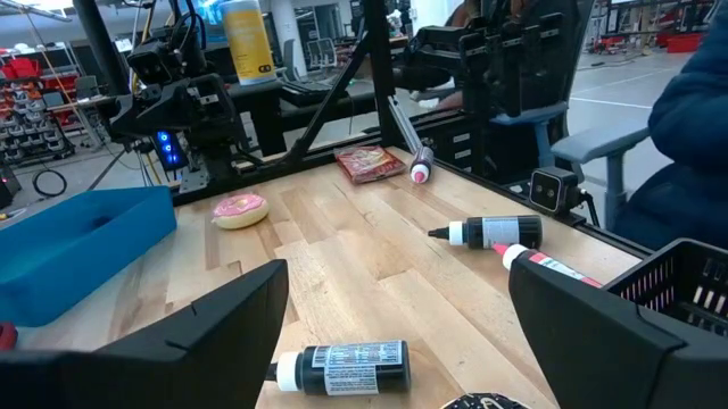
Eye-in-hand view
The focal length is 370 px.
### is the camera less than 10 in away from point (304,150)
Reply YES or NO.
NO

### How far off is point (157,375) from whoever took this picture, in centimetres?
Around 5.1 cm

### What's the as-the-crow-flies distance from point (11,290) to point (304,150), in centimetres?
Around 48.0 cm

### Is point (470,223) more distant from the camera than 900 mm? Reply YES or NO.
NO

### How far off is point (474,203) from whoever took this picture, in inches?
Around 20.1 in

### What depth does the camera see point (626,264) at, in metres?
Around 0.351 m

